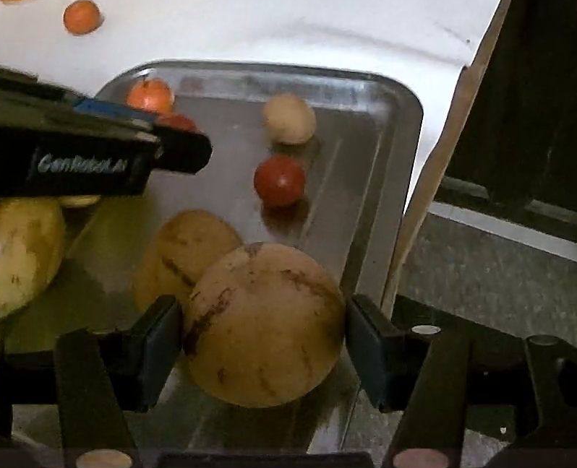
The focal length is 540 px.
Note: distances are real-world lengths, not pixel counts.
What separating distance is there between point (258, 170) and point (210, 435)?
0.13m

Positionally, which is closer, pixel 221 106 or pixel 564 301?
pixel 221 106

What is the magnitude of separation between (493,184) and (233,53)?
78.7 centimetres

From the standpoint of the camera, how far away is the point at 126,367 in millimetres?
94

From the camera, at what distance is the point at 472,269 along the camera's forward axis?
1004mm

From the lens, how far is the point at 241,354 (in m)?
0.13

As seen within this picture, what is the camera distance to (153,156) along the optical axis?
6.44 inches

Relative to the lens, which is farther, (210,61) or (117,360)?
(210,61)

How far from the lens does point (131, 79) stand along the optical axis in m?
0.34

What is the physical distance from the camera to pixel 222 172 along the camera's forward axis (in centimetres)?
28.6

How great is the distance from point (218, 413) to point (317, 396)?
38 millimetres

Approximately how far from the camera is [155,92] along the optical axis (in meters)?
0.31

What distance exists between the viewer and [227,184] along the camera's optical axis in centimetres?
28.0

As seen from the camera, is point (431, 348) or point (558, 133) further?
point (558, 133)

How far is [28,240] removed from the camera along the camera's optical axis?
0.687ft

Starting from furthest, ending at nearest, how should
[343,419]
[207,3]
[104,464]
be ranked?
[207,3] → [343,419] → [104,464]

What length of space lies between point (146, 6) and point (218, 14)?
0.07 meters

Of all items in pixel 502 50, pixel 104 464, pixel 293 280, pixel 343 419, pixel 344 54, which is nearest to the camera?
pixel 104 464

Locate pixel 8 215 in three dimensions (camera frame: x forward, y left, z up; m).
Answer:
(0.207, 0.117, 0.006)

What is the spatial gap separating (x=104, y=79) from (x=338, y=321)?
0.30 m

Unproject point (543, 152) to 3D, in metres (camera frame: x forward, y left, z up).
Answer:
(0.914, -0.472, 0.140)

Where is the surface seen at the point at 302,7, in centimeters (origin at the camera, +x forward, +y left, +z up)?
(42.0, -1.3, 18.6)

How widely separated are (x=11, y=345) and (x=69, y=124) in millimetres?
131
